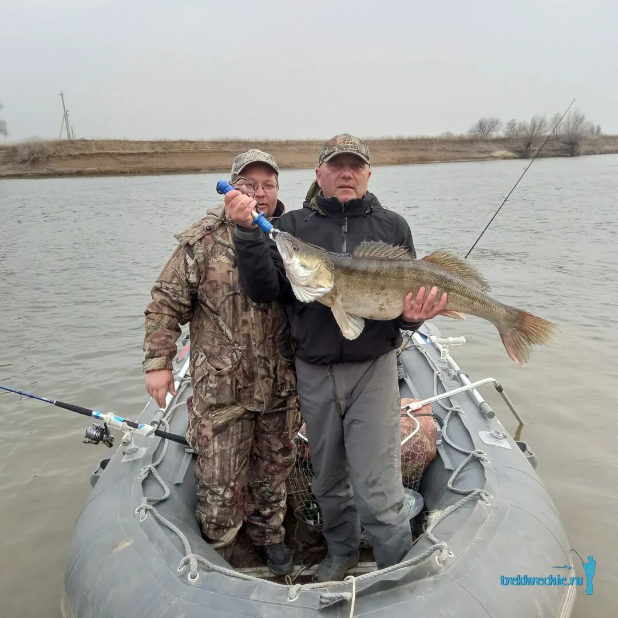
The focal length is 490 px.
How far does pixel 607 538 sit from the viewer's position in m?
3.92

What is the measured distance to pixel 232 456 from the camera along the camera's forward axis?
2.97 meters

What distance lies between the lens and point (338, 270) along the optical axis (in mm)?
2682

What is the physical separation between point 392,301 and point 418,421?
4.35 ft

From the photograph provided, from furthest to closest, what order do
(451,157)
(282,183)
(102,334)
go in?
(451,157)
(282,183)
(102,334)

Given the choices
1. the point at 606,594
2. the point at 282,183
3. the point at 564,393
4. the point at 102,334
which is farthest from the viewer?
the point at 282,183

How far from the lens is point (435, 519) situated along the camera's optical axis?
267 centimetres

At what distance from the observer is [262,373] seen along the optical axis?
9.68 feet

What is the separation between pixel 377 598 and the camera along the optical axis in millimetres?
2129

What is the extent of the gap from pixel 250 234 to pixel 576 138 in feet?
206

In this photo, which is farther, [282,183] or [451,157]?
[451,157]

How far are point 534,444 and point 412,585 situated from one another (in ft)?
11.5

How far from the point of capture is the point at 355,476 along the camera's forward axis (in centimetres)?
275

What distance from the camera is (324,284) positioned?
263 centimetres

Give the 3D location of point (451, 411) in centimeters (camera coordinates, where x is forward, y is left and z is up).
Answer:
(385, -111, -80)

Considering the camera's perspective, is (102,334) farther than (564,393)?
Yes

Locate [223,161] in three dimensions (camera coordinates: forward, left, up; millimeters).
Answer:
(48156, 8353, 14443)

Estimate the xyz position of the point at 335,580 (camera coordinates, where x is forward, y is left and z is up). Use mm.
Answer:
(3008, -162, -1656)

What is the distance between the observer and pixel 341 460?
2883 millimetres

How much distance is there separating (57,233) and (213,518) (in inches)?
642

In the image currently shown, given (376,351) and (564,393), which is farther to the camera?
(564,393)

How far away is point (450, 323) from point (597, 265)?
16.6ft

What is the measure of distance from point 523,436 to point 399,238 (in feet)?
11.4
